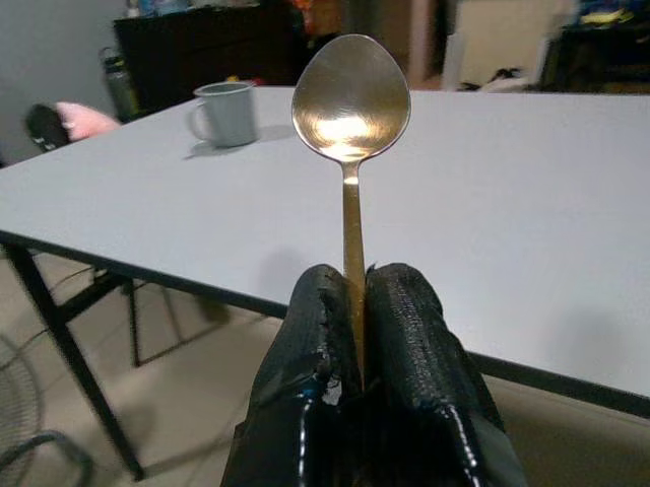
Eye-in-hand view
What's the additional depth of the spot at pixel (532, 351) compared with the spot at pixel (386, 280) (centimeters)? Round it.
16 cm
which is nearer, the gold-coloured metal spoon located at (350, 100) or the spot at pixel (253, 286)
The gold-coloured metal spoon located at (350, 100)
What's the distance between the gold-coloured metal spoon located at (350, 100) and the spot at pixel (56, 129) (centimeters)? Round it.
101 cm
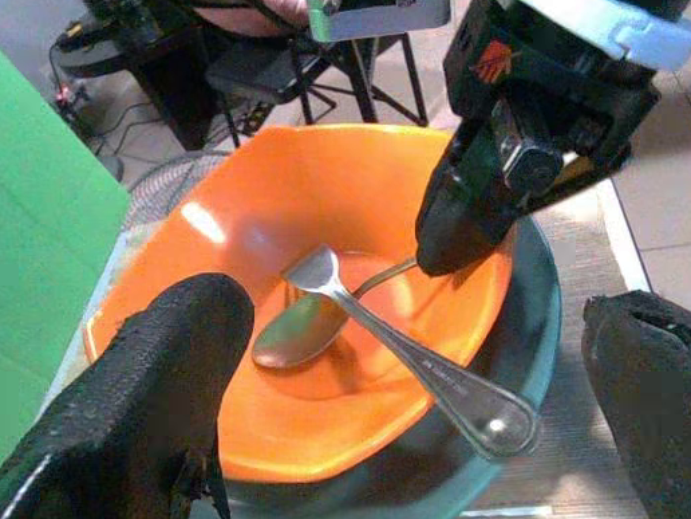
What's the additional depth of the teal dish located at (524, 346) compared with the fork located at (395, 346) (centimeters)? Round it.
3 cm
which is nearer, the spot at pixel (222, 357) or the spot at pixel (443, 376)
The spot at pixel (222, 357)
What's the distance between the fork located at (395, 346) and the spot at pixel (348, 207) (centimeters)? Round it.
12 cm
